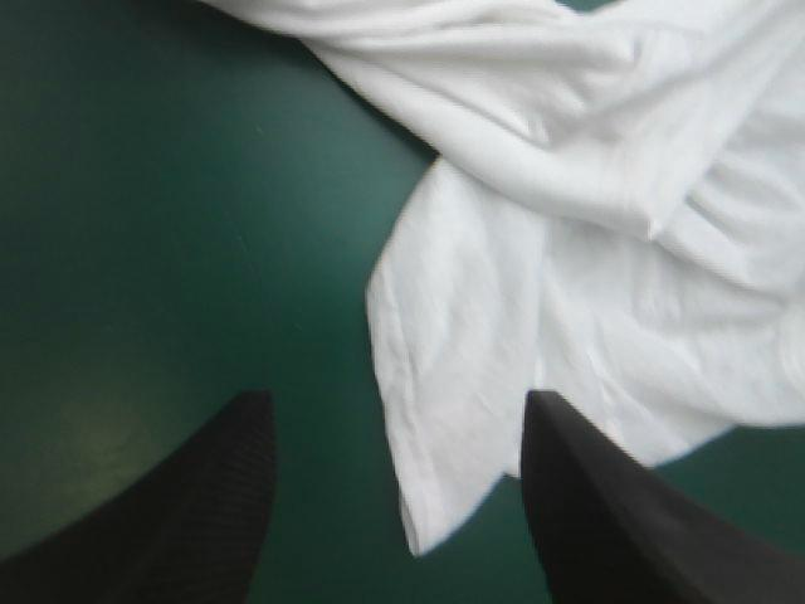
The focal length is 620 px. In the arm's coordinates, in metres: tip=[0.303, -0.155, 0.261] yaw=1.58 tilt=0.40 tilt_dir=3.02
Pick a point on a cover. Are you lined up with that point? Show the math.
Cover: pixel (472, 302)
Spot straight below the gripper: (380, 349)
Error right in the picture ≈ 0.045 m
Error up in the picture ≈ 0.021 m
Picture right, in the arm's axes = (cos(yaw), sin(yaw)) = (cos(1.58), sin(1.58)) = (-0.009, 1.000)
Picture up, in the arm's axes = (-sin(yaw), cos(yaw)) = (-1.000, -0.009)
Move = error right * picture right + error up * picture up = 0.045 * (-0.009, 1.000) + 0.021 * (-1.000, -0.009) = (-0.021, 0.045) m
Target = tip + move = (0.303, -0.155) + (-0.021, 0.045) = (0.282, -0.110) m
Length of the move = sqrt((-0.021)^2 + 0.045^2) = 0.050 m
Lined up (within 0.02 m)? 0.050 >= 0.02, so no
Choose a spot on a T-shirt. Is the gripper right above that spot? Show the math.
T-shirt: pixel (604, 189)
Spot straight below the gripper: (380, 349)
Error right in the picture ≈ 0.108 m
Error up in the picture ≈ 0.073 m
Picture right, in the arm's axes = (cos(yaw), sin(yaw)) = (cos(1.58), sin(1.58)) = (-0.009, 1.000)
Picture up, in the arm's axes = (-sin(yaw), cos(yaw)) = (-1.000, -0.009)
Move = error right * picture right + error up * picture up = 0.108 * (-0.009, 1.000) + 0.073 * (-1.000, -0.009) = (-0.074, 0.107) m
Target = tip + move = (0.303, -0.155) + (-0.074, 0.107) = (0.229, -0.048) m
Length of the move = sqrt((-0.074)^2 + 0.107^2) = 0.130 m
Lined up (within 0.02 m)? 0.130 >= 0.02, so no
